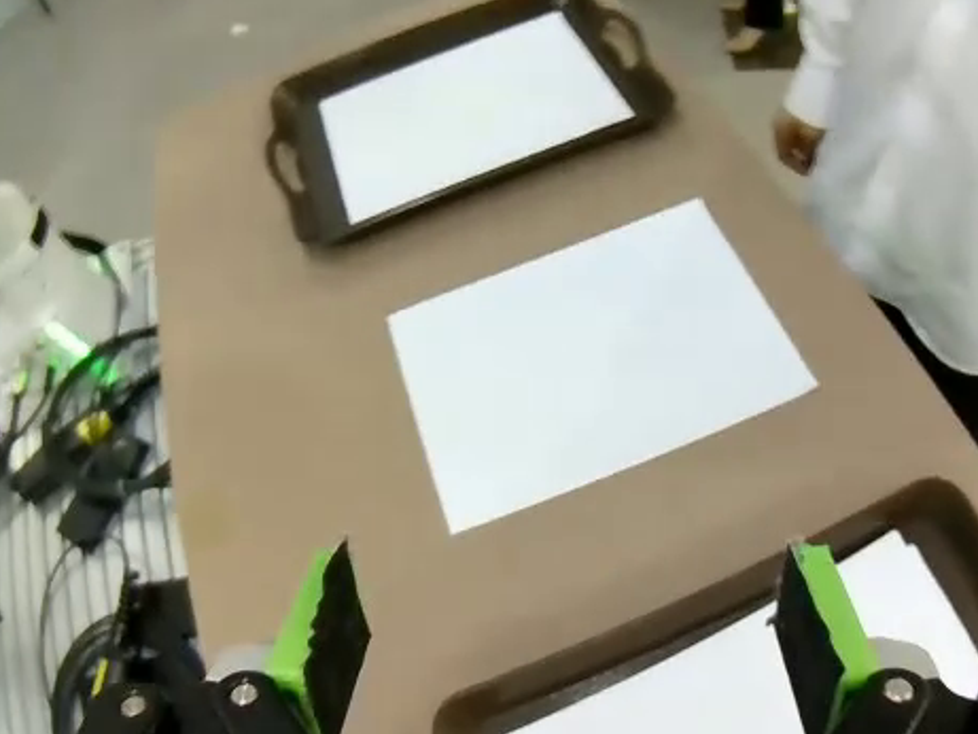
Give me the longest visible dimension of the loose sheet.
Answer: ~29.8 cm
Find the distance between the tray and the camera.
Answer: ~46.5 cm
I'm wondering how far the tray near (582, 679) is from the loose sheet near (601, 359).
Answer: ~24.6 cm
